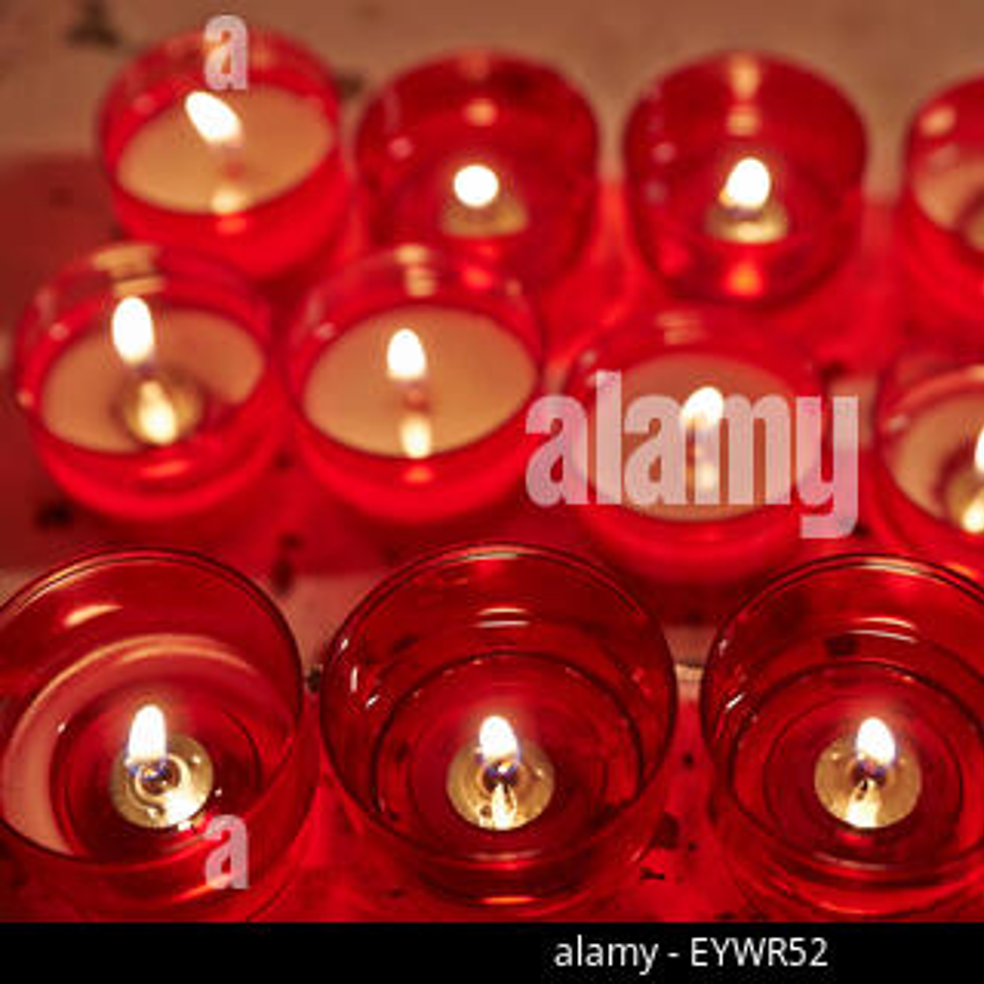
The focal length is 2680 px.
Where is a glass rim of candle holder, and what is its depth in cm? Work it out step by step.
Location: (499, 638)
Opposite edges: (425, 874), (558, 551)
Size in the image = sqrt((558 - 425)^2 + (874 - 551)^2) = 349 px
Real size ≈ 6.1 cm
Depth = focal length * real size / size in the image = 2680 * 6.1 / 349 = 46.8 cm
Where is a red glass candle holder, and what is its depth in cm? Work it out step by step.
Location: (502, 727)
Opposite edges: (425, 561), (579, 902)
Size in the image = sqrt((579 - 425)^2 + (902 - 561)^2) = 374 px
Real size ≈ 6.6 cm
Depth = focal length * real size / size in the image = 2680 * 6.6 / 374 = 47.3 cm
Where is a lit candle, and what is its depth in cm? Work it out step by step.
Location: (149, 382)
Opposite edges: (121, 302), (173, 441)
Size in the image = sqrt((173 - 121)^2 + (441 - 302)^2) = 148 px
Real size ≈ 2.8 cm
Depth = focal length * real size / size in the image = 2680 * 2.8 / 148 = 50.7 cm
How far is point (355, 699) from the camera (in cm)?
46.4
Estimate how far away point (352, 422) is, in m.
0.504
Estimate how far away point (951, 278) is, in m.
0.517
